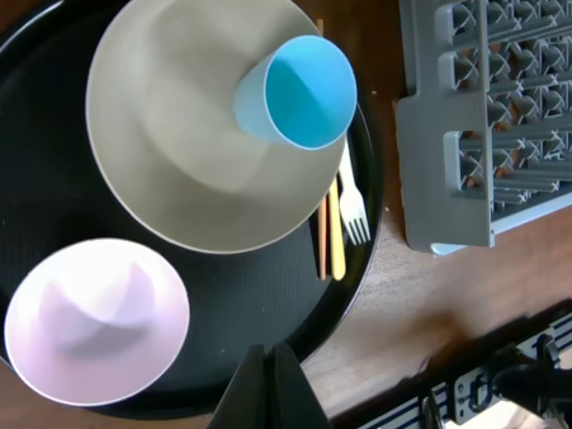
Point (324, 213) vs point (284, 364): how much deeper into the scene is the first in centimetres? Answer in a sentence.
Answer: It's 31.8 cm deeper.
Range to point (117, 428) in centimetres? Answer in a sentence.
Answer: It's 34.3 cm away.
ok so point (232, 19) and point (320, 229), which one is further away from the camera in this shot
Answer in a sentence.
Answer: Point (320, 229) is further away.
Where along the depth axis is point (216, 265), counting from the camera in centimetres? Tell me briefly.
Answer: Roughly 36.4 cm from the viewpoint.
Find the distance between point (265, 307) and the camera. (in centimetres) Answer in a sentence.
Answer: It's roughly 39.2 cm from the lens.
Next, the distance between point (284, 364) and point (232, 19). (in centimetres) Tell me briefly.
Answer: 30.9 cm or so.
